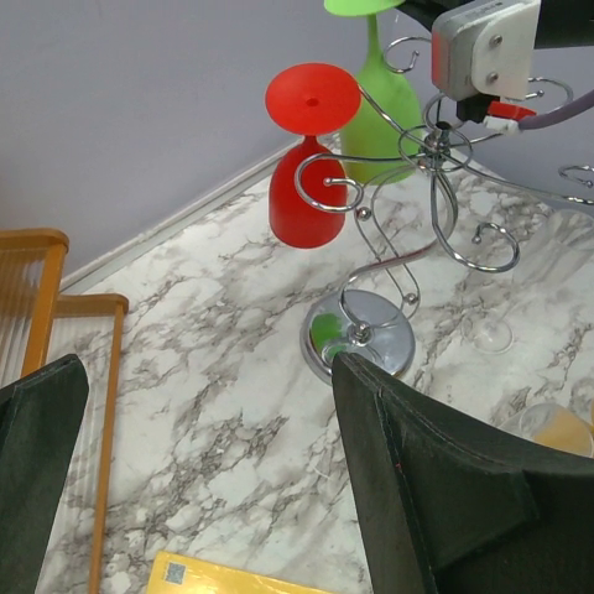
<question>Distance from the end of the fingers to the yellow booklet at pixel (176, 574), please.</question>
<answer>Approximately 435 mm.</answer>
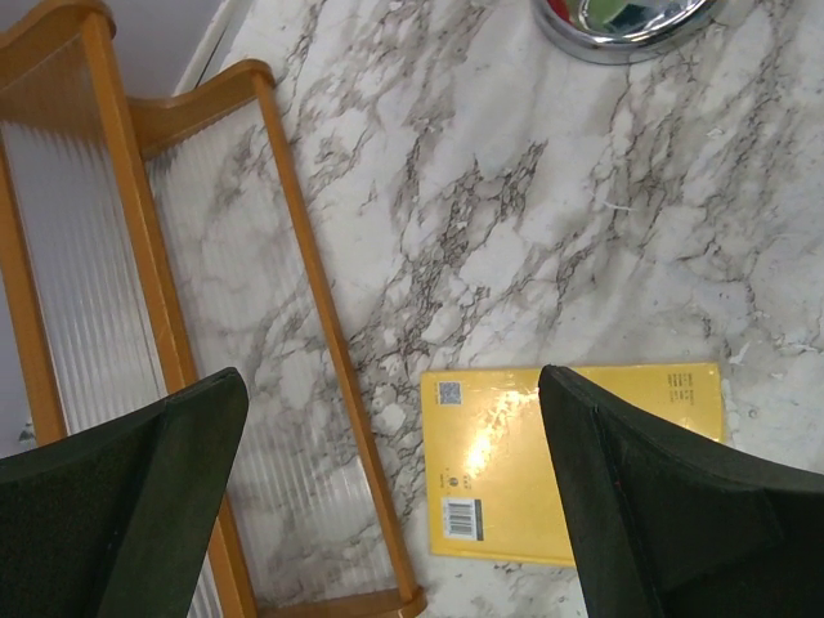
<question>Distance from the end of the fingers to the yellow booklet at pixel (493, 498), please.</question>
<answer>Approximately 278 mm.</answer>
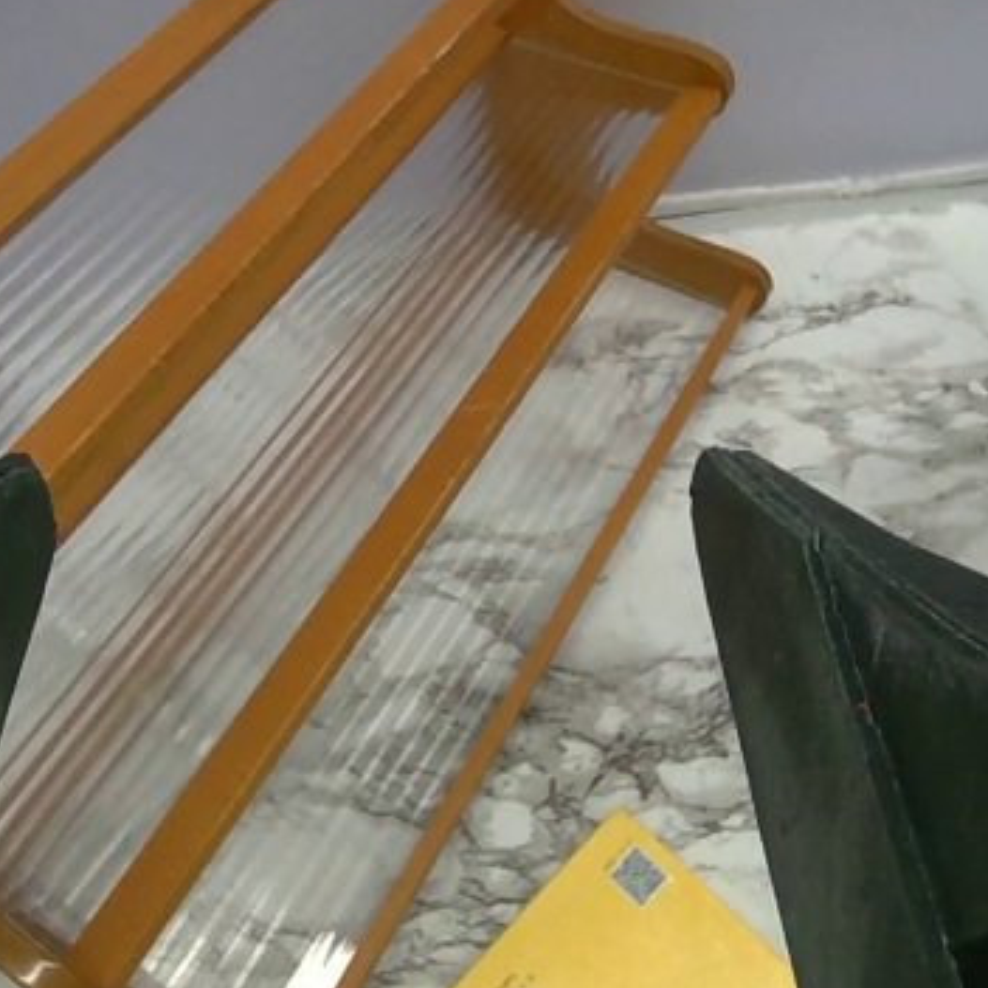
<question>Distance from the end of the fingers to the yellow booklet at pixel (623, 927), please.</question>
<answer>Approximately 390 mm.</answer>
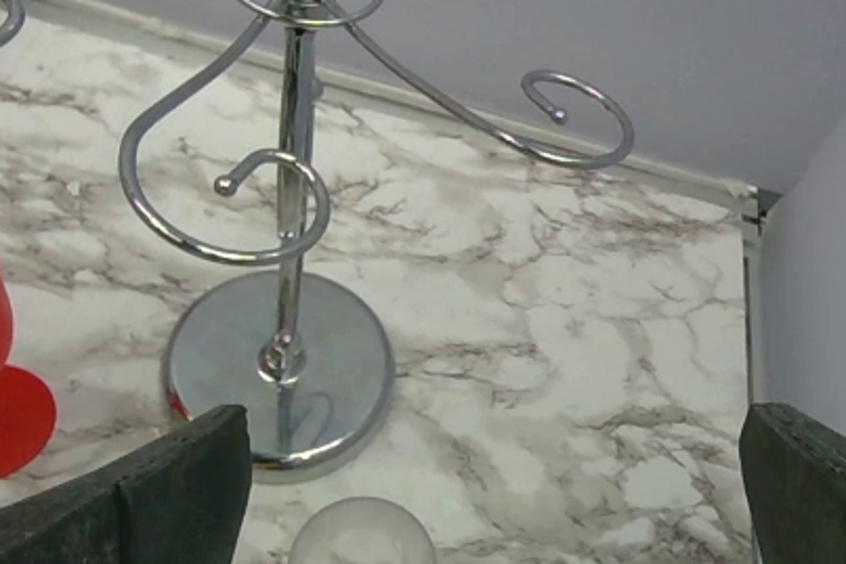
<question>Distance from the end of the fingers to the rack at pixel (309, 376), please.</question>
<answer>Approximately 402 mm.</answer>
